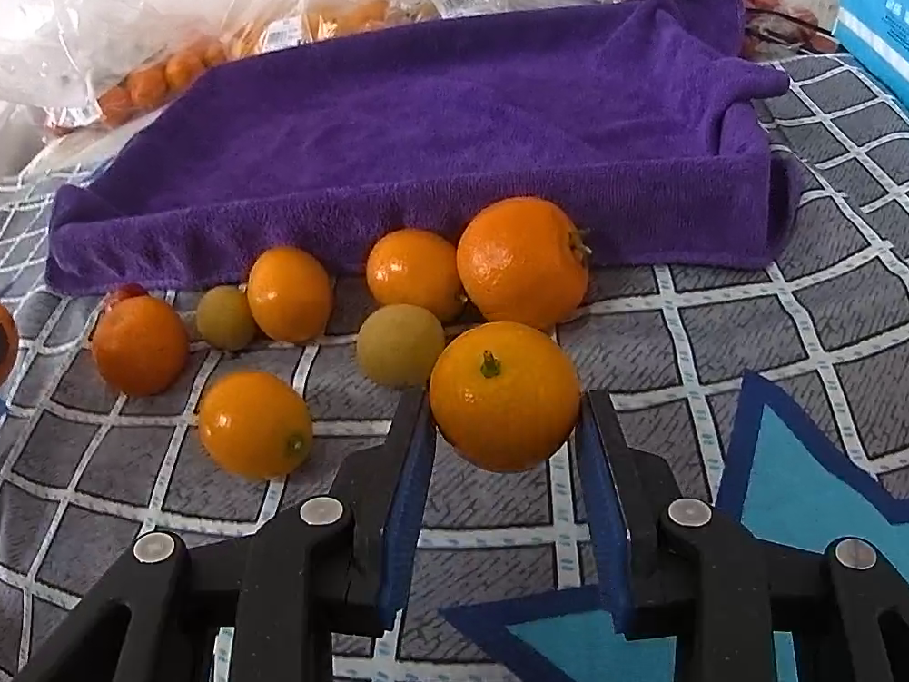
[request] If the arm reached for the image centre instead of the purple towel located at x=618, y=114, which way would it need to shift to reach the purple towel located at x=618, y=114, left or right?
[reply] Right.
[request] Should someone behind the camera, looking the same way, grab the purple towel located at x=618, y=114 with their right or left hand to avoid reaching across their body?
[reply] Right.
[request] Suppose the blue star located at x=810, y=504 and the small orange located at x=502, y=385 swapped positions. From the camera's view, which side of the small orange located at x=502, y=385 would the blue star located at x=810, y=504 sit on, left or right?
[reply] Left.
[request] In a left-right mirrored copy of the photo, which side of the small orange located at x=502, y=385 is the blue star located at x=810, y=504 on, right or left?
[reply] Left.
